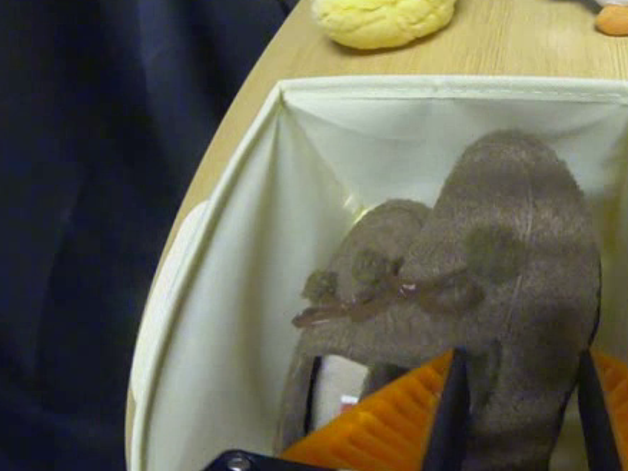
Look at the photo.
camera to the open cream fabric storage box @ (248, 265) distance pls It's about 26.1cm away.
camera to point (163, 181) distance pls It's about 94.2cm away.
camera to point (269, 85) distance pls It's about 53.5cm away.
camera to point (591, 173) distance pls It's about 20.4cm away.
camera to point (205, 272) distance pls It's about 23.6cm away.
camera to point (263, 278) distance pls It's about 27.3cm away.
